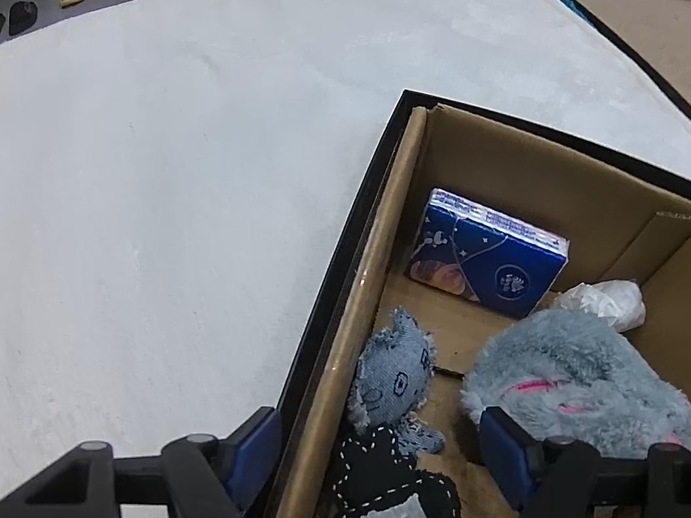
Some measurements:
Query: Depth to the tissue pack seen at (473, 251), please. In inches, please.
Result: roughly 9 in
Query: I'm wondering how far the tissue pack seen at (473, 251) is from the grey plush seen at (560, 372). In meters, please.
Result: roughly 0.07 m
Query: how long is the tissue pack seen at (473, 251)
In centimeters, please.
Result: roughly 7 cm
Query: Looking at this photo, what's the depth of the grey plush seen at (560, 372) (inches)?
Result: roughly 7 in
